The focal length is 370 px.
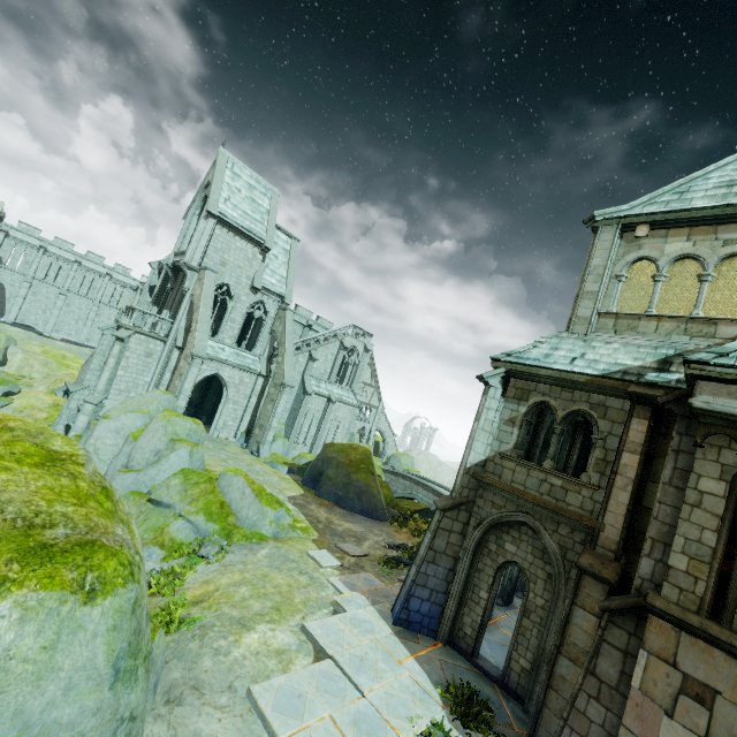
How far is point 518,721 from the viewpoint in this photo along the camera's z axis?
8.55 metres

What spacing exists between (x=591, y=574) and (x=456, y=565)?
3766mm

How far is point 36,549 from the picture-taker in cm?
149

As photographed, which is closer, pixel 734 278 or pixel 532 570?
pixel 532 570

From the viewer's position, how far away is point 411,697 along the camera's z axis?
8.16 meters

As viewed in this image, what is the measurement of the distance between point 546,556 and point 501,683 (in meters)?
3.40

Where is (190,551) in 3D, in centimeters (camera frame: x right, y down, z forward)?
(-590, 606, 1223)

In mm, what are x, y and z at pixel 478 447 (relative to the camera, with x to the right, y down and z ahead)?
(3362, 2412, 11266)

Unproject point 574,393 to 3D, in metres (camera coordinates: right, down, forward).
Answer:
(5.70, 0.69, 10.21)

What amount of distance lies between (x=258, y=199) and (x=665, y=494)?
104ft

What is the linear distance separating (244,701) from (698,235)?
616 inches

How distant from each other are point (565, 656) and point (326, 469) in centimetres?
1712

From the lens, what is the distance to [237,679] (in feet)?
24.1

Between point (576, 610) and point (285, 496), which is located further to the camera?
point (285, 496)

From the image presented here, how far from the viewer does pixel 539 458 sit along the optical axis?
15.0 m

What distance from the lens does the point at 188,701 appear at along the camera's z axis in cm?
641

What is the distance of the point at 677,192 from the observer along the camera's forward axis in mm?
12047

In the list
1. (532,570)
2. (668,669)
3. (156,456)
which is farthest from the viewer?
(156,456)

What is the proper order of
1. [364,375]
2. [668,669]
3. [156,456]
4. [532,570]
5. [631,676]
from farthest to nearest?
[364,375] > [156,456] > [532,570] > [631,676] > [668,669]

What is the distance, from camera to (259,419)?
28.5 m

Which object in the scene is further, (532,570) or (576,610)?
(532,570)

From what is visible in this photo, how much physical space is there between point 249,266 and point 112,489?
29.7 m

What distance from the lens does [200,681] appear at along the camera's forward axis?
22.8 ft
